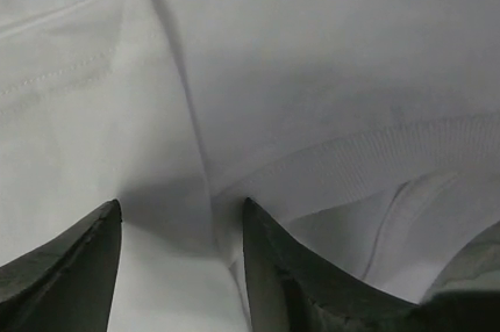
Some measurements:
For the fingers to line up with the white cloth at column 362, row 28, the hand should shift 4.9 cm right.
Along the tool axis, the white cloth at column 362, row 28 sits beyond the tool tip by 2.1 cm.
